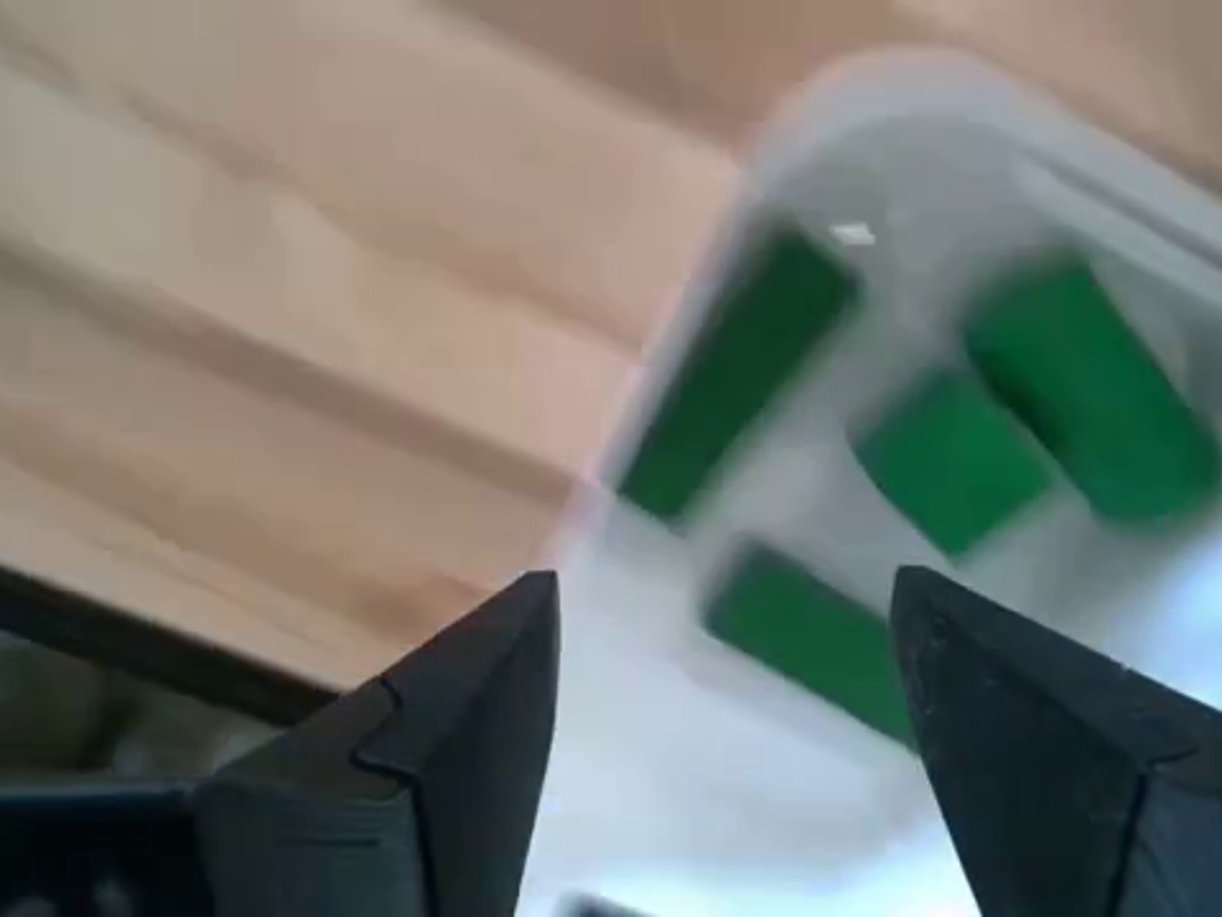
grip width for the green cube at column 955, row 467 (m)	0.04
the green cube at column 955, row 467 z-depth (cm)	19
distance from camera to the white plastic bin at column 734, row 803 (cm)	26
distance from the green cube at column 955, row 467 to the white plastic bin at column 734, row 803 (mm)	135
